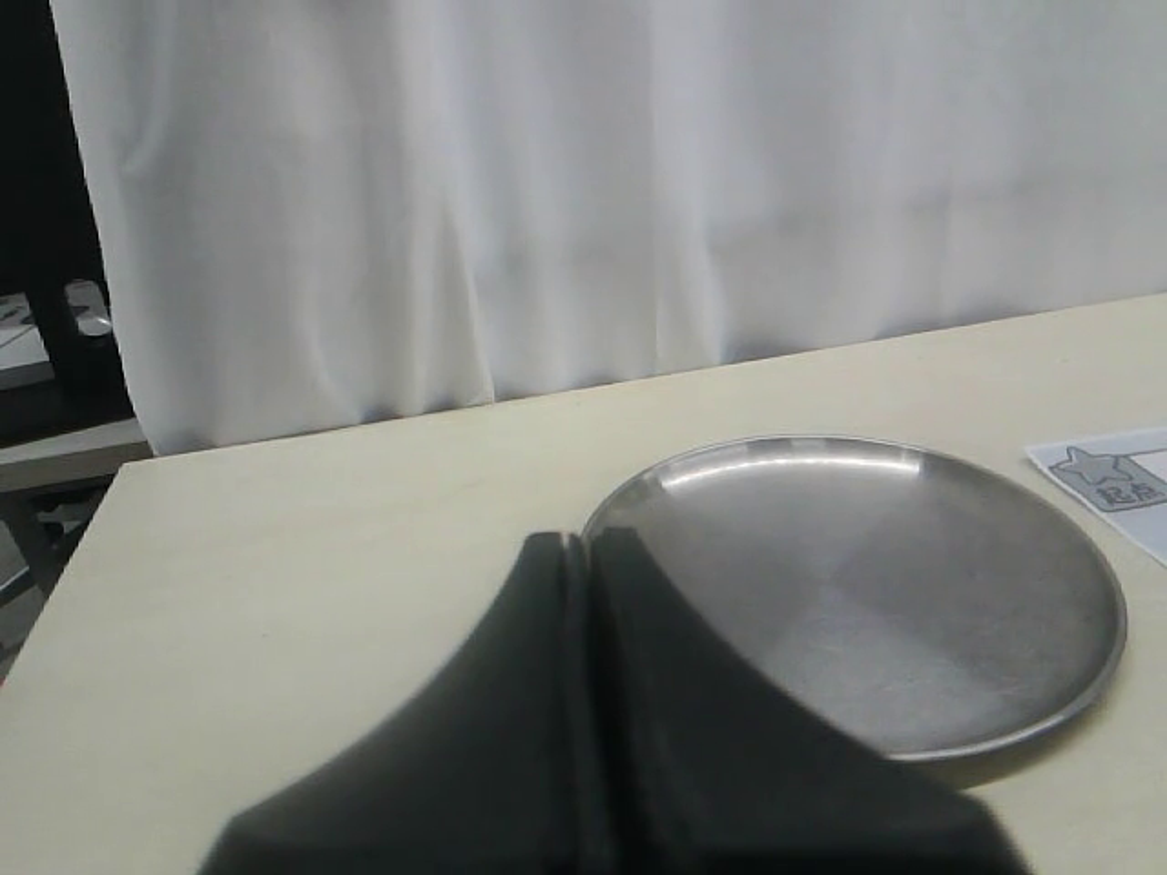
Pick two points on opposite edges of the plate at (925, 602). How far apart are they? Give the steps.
Real size ≈ 24.7 cm
Edges: (695, 450), (1082, 708)
Size in pixels = √((1082 - 695)² + (708 - 450)²) = 465 px
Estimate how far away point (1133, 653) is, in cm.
39.9
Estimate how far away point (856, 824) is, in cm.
5.4
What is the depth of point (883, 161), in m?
0.681
